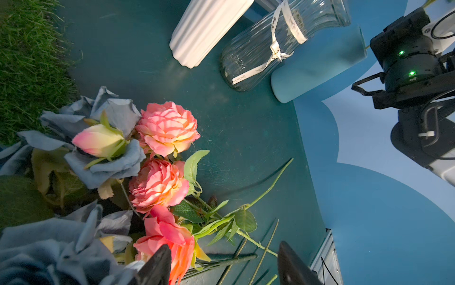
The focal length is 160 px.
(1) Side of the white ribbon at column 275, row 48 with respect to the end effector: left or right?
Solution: Right!
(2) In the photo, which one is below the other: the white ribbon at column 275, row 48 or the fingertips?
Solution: The fingertips appear below the white ribbon at column 275, row 48 in the photo.
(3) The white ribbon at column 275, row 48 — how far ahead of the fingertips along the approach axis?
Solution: Close to 24.3 cm.
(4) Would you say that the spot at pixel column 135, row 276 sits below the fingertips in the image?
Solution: Yes.
